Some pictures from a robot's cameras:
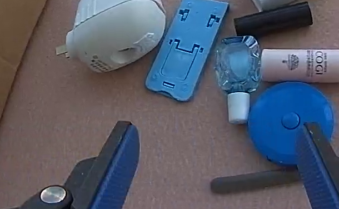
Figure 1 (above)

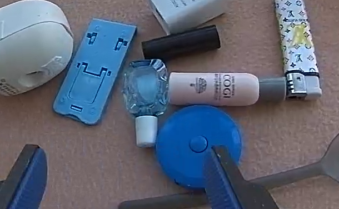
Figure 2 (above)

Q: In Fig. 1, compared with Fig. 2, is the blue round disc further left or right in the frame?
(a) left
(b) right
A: (b)
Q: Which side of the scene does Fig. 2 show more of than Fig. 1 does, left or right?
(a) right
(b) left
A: (a)
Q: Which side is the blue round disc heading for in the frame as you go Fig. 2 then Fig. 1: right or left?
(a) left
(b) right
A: (b)
